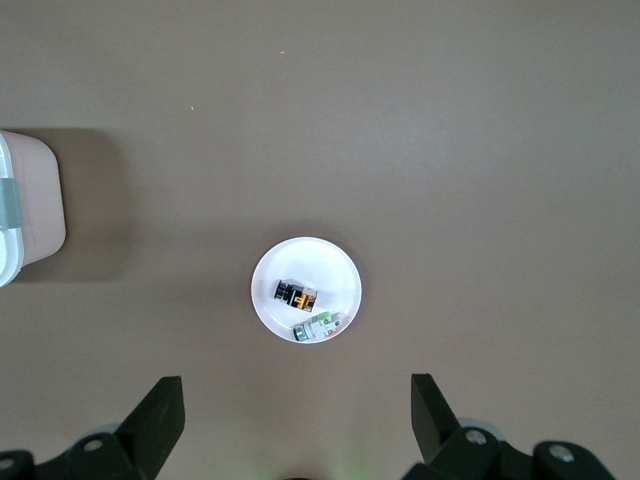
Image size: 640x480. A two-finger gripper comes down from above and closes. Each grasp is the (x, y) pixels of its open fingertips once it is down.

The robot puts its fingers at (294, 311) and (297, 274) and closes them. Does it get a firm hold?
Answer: Yes

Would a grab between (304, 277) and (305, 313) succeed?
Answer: Yes

